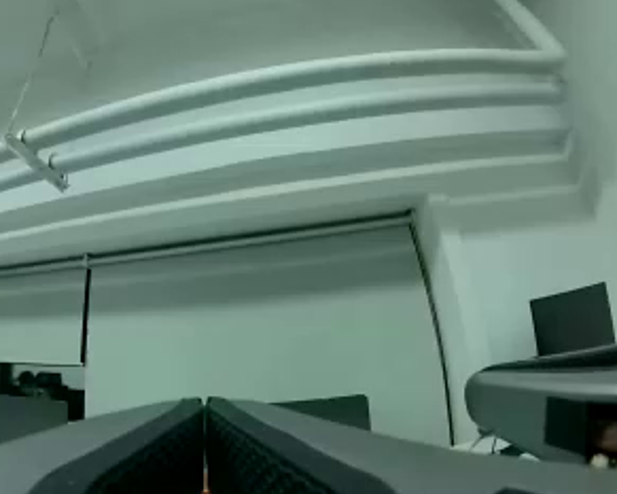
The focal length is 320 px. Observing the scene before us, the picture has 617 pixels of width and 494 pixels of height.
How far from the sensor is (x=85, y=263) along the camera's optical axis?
1492 mm

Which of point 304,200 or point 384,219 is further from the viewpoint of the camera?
point 384,219

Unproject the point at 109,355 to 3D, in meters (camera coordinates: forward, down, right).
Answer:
(1.369, 0.575, -0.979)

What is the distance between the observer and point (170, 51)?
1764 mm

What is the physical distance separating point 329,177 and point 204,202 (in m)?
0.615

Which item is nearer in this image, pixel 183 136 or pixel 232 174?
pixel 183 136

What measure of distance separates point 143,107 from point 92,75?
1.324 metres

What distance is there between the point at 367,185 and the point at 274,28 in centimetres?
125.3

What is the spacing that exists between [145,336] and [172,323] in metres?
0.161

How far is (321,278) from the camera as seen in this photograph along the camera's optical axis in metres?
1.574

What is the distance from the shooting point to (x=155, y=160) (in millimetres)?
1410

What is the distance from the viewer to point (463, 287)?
137.5cm

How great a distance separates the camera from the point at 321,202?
4.855 feet

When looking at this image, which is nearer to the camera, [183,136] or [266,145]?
[183,136]

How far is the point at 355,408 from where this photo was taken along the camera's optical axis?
1.141 m

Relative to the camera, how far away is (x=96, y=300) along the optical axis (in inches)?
57.49

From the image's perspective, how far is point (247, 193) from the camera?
148.4 cm

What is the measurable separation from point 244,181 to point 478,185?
1.126 meters

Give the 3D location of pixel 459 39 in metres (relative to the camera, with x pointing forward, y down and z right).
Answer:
(2.021, -1.375, 1.110)

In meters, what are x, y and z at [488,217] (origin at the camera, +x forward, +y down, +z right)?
(1.503, -0.131, 0.841)

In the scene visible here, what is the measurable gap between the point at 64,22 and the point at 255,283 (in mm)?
1973
